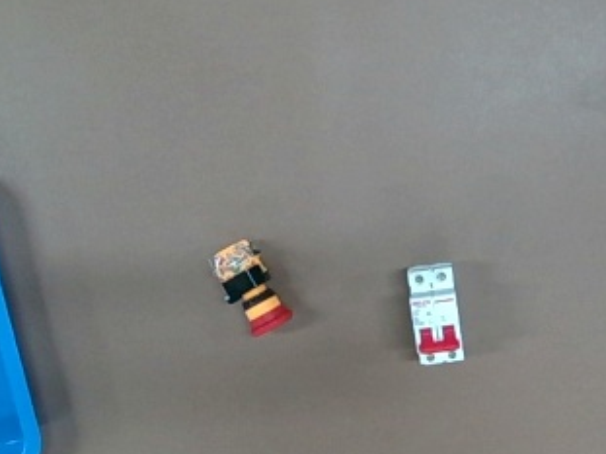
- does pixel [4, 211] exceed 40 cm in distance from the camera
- yep
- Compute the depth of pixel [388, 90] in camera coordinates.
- approx. 61.5 cm
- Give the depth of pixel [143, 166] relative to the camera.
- approx. 65.9 cm
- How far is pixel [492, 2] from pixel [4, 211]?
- approx. 44.3 cm
